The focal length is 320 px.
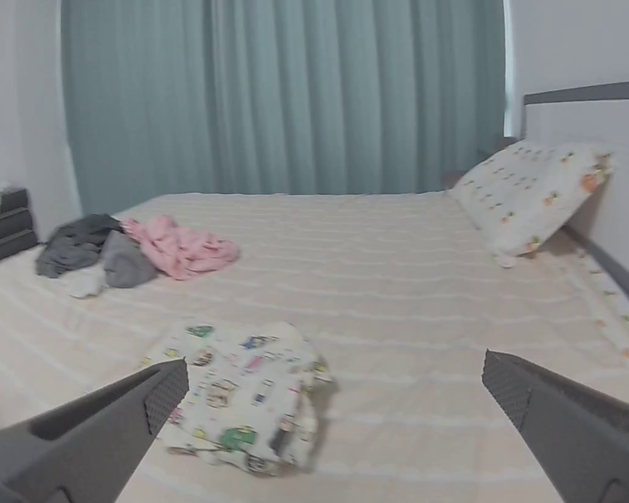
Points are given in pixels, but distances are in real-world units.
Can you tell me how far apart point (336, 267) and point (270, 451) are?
0.525 metres

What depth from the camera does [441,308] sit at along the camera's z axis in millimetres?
596

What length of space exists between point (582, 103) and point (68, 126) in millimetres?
3361

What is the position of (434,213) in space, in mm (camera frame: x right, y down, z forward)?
(438, -131, 1108)

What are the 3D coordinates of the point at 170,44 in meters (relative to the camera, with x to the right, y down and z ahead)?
(-0.970, -1.318, 1.703)

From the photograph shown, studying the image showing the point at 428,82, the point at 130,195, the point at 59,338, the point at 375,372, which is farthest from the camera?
the point at 130,195

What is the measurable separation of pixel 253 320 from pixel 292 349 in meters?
0.161

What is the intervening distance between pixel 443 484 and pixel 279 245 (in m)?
0.772

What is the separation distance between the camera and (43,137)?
79.94 inches

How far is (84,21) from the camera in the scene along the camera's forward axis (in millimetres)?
1792

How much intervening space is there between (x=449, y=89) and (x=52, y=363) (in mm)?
1920

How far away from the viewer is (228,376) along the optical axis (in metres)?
0.447

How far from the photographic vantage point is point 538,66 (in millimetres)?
958

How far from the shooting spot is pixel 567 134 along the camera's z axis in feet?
2.617

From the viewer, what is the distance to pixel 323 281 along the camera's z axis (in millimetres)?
744

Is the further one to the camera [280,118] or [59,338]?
[280,118]

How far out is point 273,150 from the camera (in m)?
1.851

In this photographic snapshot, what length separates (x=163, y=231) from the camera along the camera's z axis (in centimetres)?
83.7

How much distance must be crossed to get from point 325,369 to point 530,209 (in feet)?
2.193

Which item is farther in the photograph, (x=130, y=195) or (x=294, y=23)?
(x=130, y=195)

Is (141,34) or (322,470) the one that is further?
(141,34)

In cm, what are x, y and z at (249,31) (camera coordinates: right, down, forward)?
(-40.2, -128.1, 157.8)

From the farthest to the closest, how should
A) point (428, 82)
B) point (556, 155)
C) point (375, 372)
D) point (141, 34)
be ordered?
point (141, 34) > point (428, 82) > point (556, 155) > point (375, 372)
